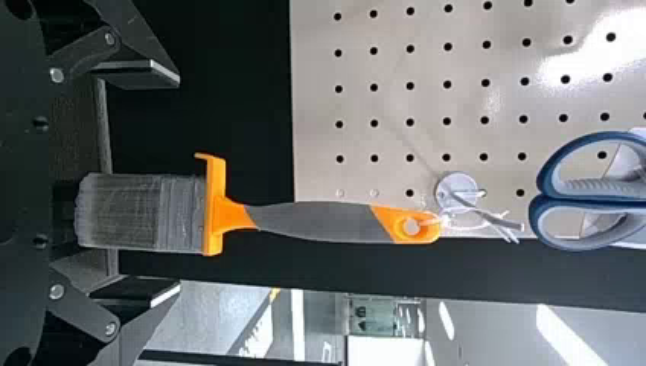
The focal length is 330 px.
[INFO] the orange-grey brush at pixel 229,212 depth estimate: 22cm
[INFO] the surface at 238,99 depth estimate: 33cm
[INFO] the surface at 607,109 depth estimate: 26cm
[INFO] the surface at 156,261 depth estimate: 38cm
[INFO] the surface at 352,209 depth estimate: 20cm
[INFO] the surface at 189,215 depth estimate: 22cm
